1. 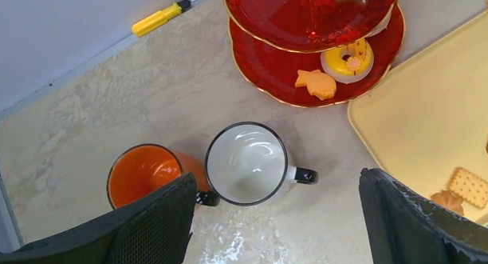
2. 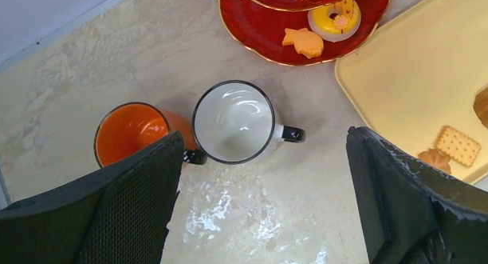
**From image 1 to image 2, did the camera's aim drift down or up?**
down

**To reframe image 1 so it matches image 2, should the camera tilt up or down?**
down

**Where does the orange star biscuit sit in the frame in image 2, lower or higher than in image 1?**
higher

